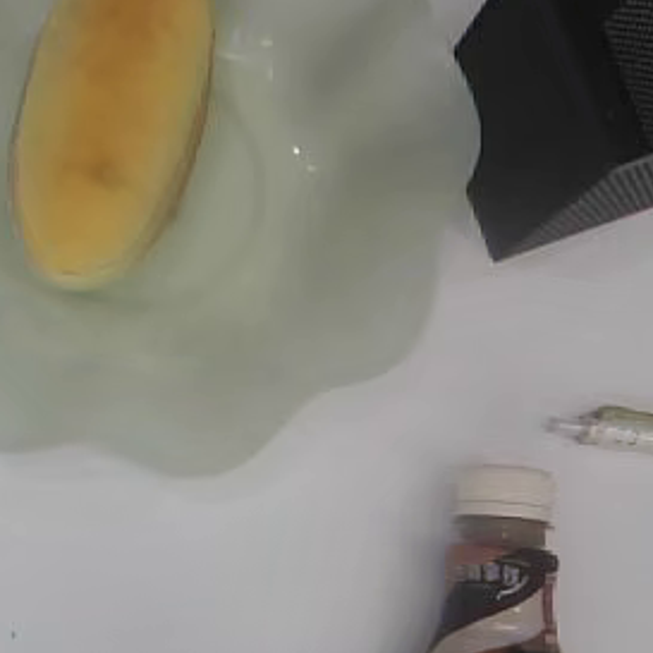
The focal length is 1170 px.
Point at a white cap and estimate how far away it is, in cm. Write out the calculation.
Pixel: (493, 491)
Edge pixels: (457, 488), (553, 496)
Size in the image = √((553 - 457)² + (496 - 488)²) = 96 px
Physical size ≈ 3.1 cm
Depth = focal length · physical size / size in the image = 1170 · 3.1 / 96 = 37.8 cm
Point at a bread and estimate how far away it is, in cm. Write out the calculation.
Pixel: (116, 92)
Edge pixels: (27, 86), (200, 135)
Size in the image = √((200 - 27)² + (135 - 86)²) = 180 px
Physical size ≈ 5.6 cm
Depth = focal length · physical size / size in the image = 1170 · 5.6 / 180 = 36.4 cm
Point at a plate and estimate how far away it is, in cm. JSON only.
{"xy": [288, 283], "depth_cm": 42.0}
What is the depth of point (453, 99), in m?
0.383
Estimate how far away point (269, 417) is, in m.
0.371
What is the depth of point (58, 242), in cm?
36.1
